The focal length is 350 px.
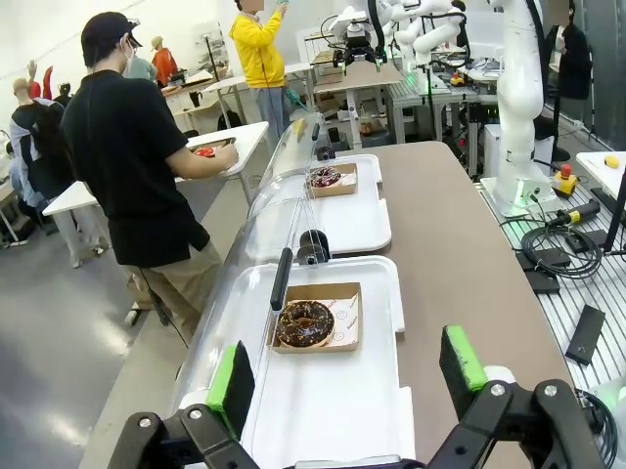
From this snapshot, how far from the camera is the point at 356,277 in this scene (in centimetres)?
65.0

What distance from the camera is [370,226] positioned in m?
0.79

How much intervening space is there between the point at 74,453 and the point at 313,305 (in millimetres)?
1464

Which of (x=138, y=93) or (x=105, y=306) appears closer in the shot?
(x=138, y=93)

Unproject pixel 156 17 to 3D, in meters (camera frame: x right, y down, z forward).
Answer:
(-1.677, -2.537, 3.189)

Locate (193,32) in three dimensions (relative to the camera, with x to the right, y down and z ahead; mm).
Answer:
(-1239, -2306, 3303)

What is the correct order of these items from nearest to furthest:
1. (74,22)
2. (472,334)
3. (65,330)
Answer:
(472,334) < (65,330) < (74,22)

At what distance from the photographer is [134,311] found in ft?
6.18

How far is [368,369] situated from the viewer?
1.586ft

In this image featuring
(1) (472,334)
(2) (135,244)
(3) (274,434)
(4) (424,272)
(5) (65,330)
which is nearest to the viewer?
(3) (274,434)

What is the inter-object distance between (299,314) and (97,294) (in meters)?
2.06

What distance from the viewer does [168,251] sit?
3.142 feet

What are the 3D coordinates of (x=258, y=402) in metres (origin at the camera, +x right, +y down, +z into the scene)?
(-0.065, 0.220, 0.452)

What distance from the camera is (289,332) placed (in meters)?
0.55

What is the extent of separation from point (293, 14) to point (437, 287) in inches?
126.13

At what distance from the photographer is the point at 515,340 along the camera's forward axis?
0.50 metres

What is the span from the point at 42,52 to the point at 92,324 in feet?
12.86

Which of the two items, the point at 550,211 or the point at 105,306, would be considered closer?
the point at 550,211

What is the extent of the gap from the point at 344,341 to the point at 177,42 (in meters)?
3.98

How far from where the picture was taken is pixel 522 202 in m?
1.10

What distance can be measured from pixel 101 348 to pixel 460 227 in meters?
1.86

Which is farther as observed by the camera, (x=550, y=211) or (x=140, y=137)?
(x=550, y=211)

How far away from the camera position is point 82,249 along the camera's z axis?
2497 mm
